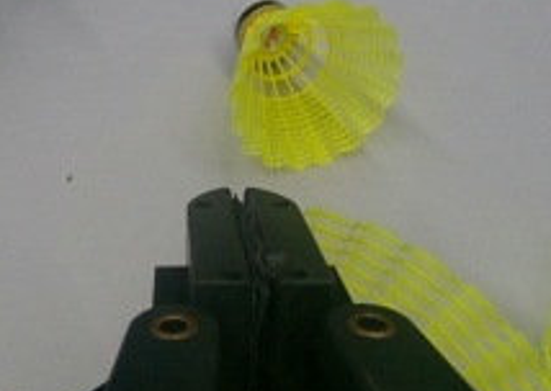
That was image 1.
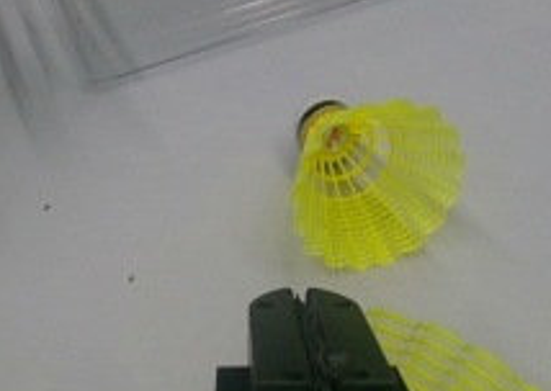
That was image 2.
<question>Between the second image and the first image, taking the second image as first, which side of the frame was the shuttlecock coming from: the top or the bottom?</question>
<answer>the bottom</answer>
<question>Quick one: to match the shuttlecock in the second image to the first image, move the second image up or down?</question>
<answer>up</answer>
